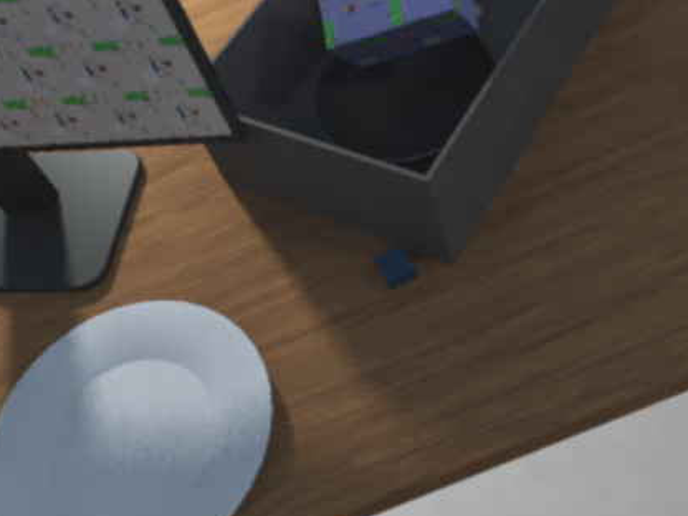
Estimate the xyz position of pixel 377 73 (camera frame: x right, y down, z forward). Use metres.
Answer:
(0.034, -0.185, 1.007)

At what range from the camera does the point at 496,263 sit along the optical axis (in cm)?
86.3

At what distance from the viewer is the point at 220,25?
1.133 metres

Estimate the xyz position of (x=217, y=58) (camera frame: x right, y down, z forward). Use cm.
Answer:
(-11.6, -18.2, 92.2)

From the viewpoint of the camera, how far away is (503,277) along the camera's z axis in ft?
2.801

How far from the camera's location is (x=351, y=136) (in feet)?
3.173

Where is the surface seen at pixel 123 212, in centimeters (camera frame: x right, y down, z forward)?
(-21.8, -4.5, 99.7)

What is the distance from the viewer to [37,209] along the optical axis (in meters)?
1.022

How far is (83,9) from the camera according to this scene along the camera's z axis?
0.755m

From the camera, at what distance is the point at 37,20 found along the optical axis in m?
0.773

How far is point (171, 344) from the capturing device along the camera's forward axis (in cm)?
89.3

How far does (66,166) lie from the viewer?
1054mm
